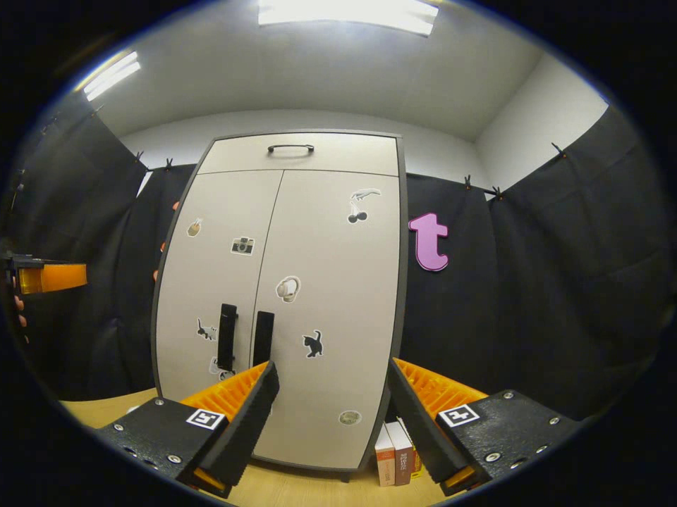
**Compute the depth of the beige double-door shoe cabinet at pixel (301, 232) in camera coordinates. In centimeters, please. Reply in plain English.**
In this image, the depth of the beige double-door shoe cabinet at pixel (301, 232) is roughly 43.2 centimeters.

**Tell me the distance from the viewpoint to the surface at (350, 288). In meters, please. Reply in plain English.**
The depth of the surface at (350, 288) is 0.394 meters.

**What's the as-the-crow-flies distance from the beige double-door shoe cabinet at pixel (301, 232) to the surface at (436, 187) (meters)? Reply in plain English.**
The actual distance between the beige double-door shoe cabinet at pixel (301, 232) and the surface at (436, 187) is close to 1.127 meters.

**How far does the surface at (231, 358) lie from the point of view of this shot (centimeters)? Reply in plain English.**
Measured from the camera, the surface at (231, 358) is 33.9 centimeters away.

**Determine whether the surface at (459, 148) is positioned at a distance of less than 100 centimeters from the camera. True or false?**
false

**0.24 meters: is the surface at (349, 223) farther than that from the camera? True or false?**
true

